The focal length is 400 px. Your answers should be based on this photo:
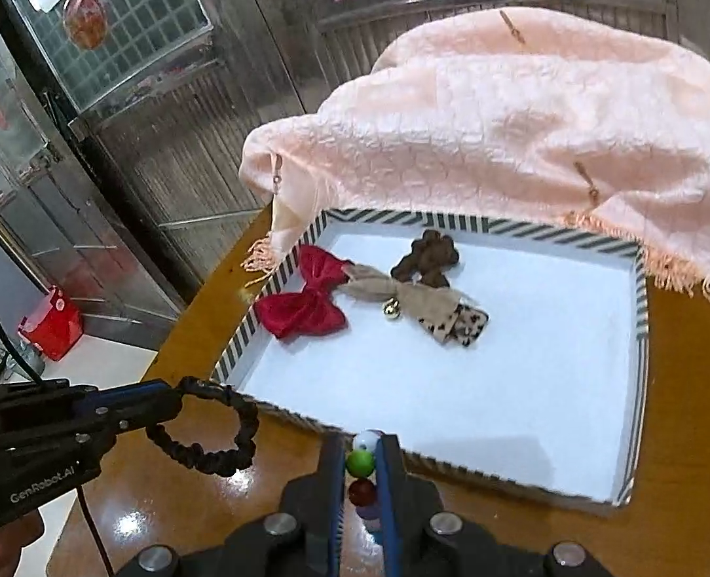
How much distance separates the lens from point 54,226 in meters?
1.542

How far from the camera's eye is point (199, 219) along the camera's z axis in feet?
3.927

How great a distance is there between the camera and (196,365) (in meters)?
0.400

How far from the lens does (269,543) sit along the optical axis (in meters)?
0.062

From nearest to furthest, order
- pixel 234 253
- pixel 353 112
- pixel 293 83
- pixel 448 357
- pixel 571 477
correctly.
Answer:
pixel 571 477, pixel 448 357, pixel 353 112, pixel 234 253, pixel 293 83

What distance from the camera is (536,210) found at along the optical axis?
39.9cm

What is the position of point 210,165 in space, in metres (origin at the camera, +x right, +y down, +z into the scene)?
(-0.382, -0.338, 0.995)

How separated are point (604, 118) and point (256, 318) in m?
0.399

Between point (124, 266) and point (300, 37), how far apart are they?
1.204 meters

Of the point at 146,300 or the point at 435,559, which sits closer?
the point at 435,559

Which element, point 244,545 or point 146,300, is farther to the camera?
point 146,300

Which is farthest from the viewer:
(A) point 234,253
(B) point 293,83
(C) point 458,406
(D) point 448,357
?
(B) point 293,83

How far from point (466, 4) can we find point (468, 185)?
1.161ft

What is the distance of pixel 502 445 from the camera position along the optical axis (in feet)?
0.809

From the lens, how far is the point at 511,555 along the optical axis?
0.192 ft

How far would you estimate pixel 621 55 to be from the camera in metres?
0.377

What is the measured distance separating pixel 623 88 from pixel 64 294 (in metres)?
2.920

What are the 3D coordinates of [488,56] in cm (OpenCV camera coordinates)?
(16.9, -30.6, 43.9)

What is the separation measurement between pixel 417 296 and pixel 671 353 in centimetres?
22.3

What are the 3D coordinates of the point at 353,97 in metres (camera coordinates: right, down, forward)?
(-0.002, -0.237, 0.457)

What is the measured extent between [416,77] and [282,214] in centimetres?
24.4

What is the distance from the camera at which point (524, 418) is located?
0.837 feet
